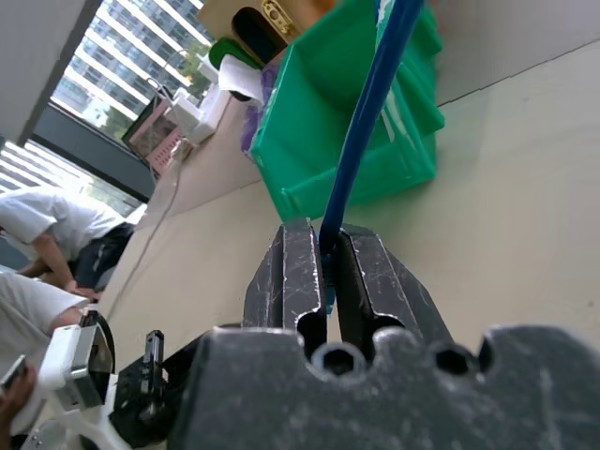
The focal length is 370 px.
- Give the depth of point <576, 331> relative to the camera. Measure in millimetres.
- Estimated at 145 millimetres.
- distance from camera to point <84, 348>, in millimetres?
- It's roughly 232 millimetres from the lens.
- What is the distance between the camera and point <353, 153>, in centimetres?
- Approximately 8.0 centimetres.
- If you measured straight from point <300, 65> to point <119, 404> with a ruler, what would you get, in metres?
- Estimated: 0.309 metres.
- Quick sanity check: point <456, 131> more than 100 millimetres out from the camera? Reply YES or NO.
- YES
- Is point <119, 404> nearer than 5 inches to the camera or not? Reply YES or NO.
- NO
